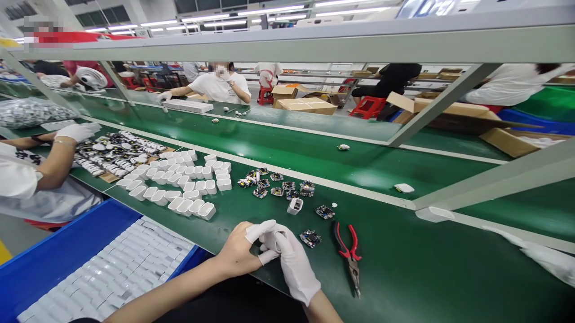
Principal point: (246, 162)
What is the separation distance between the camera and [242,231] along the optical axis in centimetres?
26.4

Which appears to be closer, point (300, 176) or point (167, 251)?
point (300, 176)

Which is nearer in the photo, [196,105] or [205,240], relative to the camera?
[205,240]

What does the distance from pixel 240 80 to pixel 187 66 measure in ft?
9.07

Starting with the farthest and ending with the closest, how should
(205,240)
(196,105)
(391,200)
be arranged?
(196,105) → (391,200) → (205,240)

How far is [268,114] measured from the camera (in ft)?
3.31

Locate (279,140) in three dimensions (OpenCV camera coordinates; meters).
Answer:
(0.186, -0.165, 0.795)

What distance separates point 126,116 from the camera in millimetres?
1940

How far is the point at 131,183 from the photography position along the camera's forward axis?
44.1 cm

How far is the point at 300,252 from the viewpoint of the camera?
0.800 feet

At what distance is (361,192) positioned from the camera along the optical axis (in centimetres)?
45.5

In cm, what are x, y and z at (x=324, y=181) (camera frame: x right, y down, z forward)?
(26.6, 8.4, 48.2)

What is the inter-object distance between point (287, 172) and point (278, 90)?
2709 mm

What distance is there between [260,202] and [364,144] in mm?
682

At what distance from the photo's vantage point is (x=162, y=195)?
401mm

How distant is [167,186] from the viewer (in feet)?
1.61

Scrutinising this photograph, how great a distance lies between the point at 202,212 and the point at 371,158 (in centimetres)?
74.0

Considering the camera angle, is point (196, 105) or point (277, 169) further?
point (196, 105)

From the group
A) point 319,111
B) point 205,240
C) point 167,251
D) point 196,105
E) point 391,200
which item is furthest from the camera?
point 319,111

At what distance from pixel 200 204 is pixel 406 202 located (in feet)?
1.99

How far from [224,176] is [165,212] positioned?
0.699 feet

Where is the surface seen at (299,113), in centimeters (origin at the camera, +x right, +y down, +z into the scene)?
(39.5, -47.0, 104.2)

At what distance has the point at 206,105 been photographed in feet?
3.51
